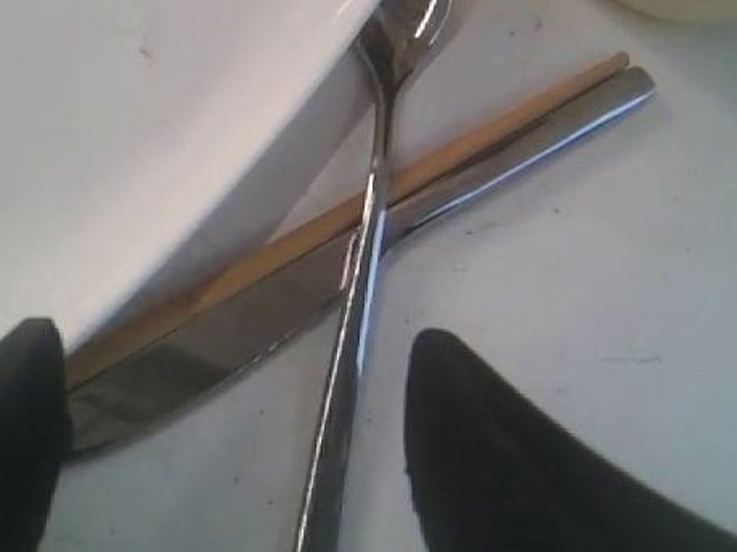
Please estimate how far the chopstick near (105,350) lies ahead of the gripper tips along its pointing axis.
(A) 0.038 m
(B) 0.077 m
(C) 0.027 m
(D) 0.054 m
D
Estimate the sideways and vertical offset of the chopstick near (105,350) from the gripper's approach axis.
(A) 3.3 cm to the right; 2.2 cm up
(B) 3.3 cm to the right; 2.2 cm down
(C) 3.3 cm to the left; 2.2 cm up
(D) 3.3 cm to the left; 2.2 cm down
D
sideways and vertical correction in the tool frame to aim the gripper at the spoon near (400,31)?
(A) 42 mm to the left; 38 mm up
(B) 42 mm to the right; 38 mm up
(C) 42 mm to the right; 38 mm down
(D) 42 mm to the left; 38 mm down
B
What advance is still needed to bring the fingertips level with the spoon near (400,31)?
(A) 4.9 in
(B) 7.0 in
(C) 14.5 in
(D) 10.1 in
A
